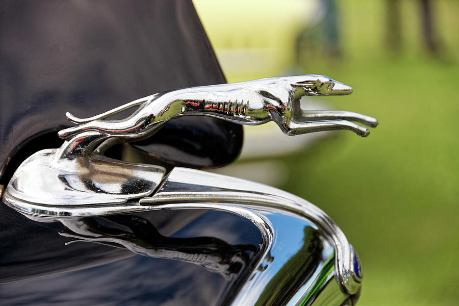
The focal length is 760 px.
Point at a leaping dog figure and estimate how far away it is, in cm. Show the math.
Pixel: (230, 107)
Edge pixels: (69, 118), (373, 118)
Span in the image = 373 − 69 = 304 px
Actual span ≈ 19.5 cm
Depth = focal length × actual span / span in the image = 760 × 19.5 / 304 = 48.8 cm
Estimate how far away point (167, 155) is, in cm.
56.6
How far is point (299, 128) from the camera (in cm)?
49.5
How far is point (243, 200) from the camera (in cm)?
52.5
